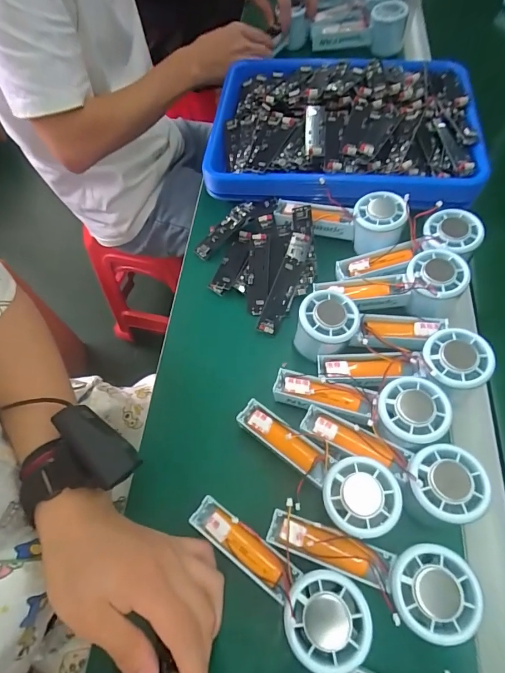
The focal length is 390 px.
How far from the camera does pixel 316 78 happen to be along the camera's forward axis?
0.53 metres

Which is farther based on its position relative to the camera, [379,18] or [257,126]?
[379,18]

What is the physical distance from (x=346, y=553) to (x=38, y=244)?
1843mm

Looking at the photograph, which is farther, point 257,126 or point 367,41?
point 367,41

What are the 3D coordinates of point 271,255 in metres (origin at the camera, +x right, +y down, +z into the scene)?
(0.021, -0.093, 0.445)

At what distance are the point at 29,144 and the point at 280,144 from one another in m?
0.41

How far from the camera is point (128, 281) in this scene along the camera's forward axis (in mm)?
1252

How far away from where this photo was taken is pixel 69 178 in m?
0.69

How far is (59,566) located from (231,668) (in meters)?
0.15

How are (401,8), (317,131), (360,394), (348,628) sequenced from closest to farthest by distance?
1. (348,628)
2. (360,394)
3. (317,131)
4. (401,8)

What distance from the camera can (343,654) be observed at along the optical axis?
0.823 ft

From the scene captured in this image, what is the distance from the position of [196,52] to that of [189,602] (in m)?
0.69

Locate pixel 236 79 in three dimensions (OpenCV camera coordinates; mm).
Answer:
(-25, -392, 589)

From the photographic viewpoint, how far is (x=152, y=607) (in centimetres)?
24.8

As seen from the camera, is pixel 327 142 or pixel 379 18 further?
pixel 379 18

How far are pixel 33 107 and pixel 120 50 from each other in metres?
0.25

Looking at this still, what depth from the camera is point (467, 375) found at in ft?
1.10

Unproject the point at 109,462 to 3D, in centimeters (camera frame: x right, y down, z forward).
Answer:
(-10.5, 9.3, 28.5)

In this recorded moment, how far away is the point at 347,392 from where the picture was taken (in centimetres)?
35.9

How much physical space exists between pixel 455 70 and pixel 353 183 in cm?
26.5

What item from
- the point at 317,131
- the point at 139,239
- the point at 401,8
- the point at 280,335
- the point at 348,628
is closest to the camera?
the point at 348,628

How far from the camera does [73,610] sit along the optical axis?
9.79 inches

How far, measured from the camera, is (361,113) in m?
0.48
